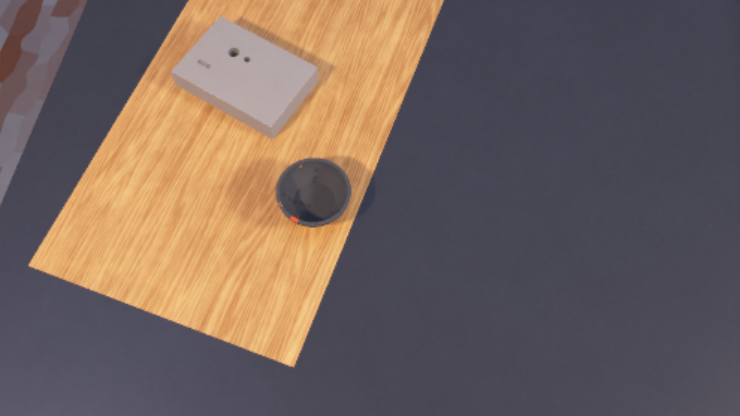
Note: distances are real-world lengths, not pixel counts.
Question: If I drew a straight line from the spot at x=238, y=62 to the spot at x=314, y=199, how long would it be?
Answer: 21.2 cm

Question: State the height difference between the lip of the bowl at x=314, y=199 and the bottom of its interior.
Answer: 2.8 cm

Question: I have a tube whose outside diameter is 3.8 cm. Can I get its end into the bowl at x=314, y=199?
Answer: yes

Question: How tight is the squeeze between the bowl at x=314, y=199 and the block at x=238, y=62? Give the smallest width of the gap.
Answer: 6.2 cm

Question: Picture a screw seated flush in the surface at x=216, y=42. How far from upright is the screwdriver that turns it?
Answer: 0°

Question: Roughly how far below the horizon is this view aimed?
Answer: 65°

